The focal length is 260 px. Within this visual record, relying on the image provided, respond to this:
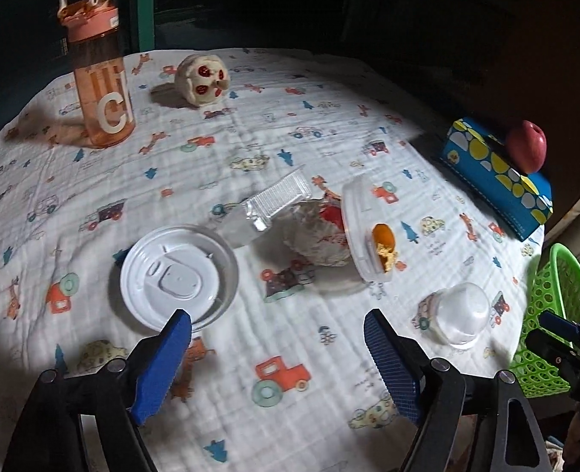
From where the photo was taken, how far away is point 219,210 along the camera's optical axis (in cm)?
25.1

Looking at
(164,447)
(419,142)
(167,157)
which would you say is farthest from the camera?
(419,142)

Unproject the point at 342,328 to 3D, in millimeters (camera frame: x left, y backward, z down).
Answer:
(-44, -202, 75)

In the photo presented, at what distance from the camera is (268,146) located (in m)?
0.324

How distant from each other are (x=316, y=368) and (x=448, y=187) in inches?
13.32

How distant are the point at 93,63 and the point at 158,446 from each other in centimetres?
38.3

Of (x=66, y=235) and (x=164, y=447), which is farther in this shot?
(x=66, y=235)

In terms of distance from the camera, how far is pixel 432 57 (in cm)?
52.0

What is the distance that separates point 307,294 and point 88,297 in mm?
192

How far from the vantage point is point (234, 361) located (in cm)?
17.2

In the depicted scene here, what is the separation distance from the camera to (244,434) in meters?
0.141

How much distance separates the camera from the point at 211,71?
0.319m

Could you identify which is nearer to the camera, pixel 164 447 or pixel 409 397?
pixel 409 397

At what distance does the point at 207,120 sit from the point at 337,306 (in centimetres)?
30.9

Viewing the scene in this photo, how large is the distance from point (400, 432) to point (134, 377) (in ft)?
0.645

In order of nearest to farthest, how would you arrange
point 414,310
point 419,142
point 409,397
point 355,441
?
1. point 409,397
2. point 355,441
3. point 414,310
4. point 419,142

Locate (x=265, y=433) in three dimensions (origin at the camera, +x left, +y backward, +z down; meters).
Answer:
(0.015, -0.144, 0.137)

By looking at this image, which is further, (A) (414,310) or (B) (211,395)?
(A) (414,310)

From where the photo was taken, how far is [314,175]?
1.004ft

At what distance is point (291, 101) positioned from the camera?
41.8 cm

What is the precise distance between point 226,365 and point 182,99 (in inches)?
16.10

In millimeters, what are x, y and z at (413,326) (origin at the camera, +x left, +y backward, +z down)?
(-115, -212, 82)

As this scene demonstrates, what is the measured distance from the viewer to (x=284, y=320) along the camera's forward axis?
0.651ft
